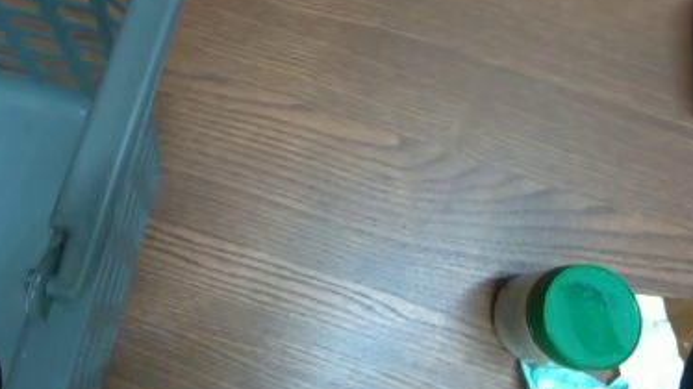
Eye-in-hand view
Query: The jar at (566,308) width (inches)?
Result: Approximately 2.4 in.
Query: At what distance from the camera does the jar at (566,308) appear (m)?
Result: Somewhere near 0.376 m.
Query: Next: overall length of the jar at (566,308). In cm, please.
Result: I'd say 9.7 cm.
